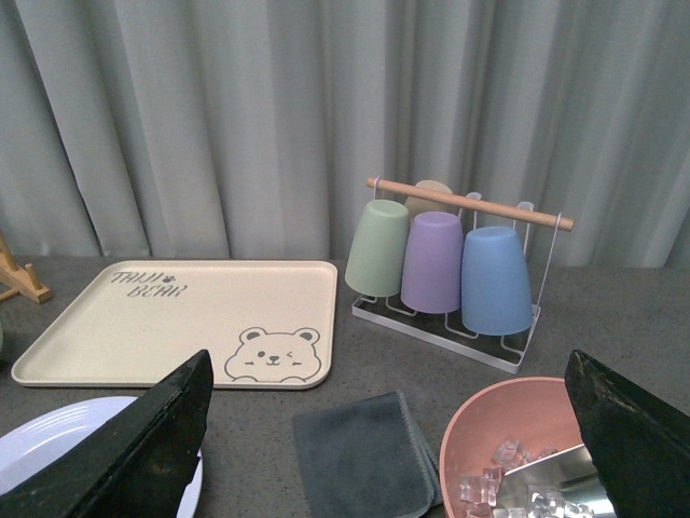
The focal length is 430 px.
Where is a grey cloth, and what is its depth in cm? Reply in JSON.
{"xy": [362, 459], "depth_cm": 39.9}
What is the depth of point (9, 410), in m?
0.47
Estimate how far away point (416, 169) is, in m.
0.70
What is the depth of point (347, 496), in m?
0.37
